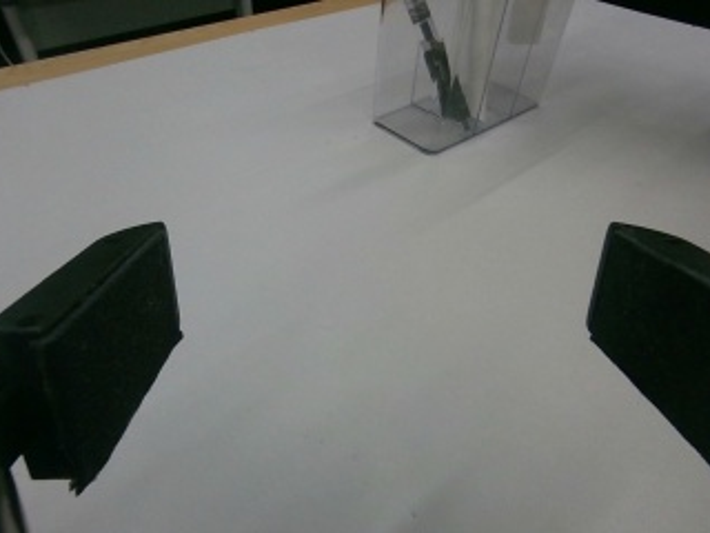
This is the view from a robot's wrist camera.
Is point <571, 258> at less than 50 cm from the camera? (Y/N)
Y
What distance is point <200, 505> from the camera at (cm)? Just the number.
15.4
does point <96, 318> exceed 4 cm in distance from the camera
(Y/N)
Y
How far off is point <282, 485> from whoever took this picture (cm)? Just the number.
16.0
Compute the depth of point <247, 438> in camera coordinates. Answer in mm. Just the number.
171
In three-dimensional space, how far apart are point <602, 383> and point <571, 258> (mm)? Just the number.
75
